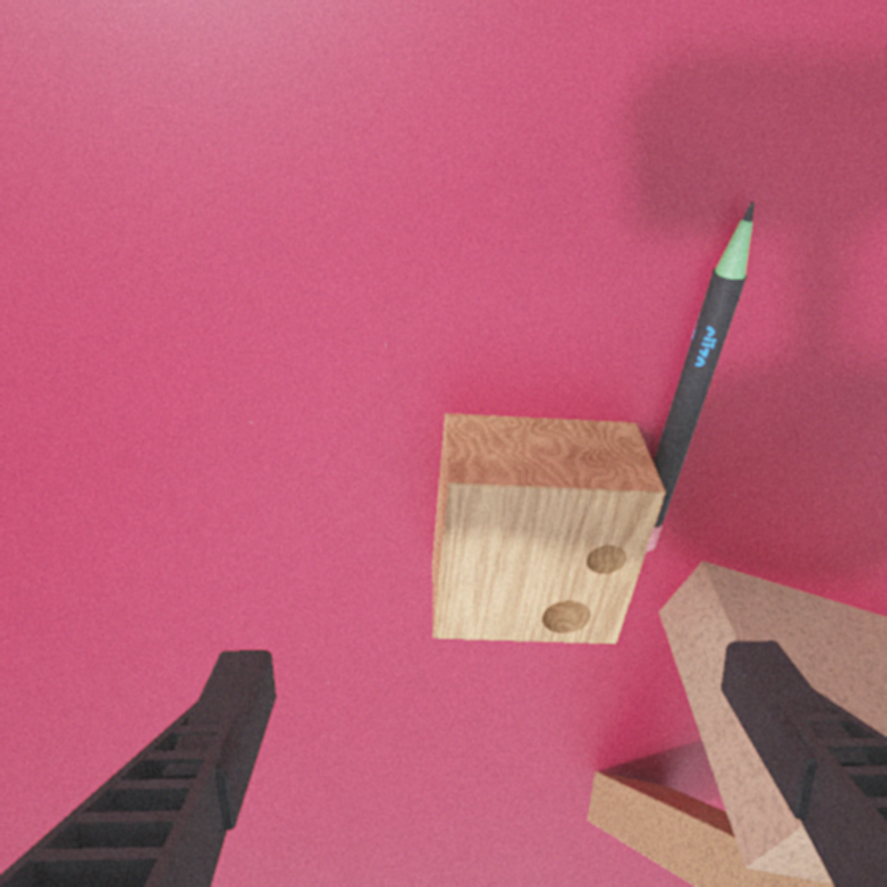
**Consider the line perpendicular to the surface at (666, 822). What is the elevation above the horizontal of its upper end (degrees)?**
0 deg

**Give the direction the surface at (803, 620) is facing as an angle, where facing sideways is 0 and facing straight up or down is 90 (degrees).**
0 deg

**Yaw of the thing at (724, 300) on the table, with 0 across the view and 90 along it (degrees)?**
86 deg

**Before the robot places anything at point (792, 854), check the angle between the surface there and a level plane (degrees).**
0 deg

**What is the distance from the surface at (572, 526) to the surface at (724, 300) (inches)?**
3.3 in

